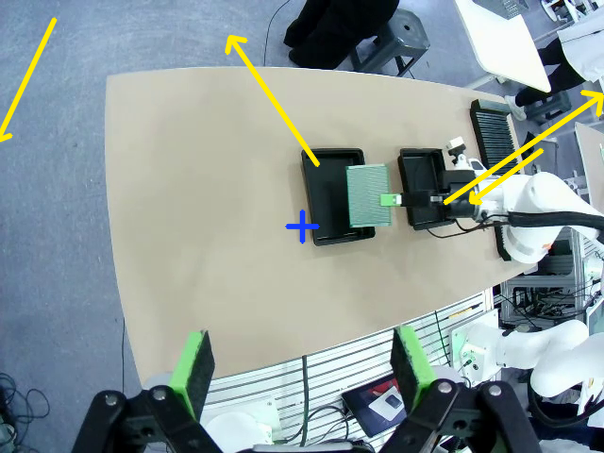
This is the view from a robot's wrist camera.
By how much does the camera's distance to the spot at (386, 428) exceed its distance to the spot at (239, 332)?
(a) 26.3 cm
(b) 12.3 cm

b

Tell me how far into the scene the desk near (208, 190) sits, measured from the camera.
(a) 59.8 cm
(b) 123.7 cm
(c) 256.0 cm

a

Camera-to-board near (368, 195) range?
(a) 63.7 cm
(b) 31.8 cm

a

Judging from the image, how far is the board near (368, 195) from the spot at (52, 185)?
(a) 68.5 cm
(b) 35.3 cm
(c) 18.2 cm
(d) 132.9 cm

d

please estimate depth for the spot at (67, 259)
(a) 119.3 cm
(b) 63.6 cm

a

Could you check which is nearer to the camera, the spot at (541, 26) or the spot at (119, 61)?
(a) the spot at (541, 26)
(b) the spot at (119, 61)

b

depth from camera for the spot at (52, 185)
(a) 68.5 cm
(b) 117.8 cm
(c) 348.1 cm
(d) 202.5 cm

b

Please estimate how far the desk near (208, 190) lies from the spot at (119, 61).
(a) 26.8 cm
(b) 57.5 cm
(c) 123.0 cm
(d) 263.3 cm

c

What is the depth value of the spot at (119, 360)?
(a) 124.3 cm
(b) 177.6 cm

a

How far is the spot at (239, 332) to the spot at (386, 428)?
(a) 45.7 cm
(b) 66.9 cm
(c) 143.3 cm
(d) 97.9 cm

a

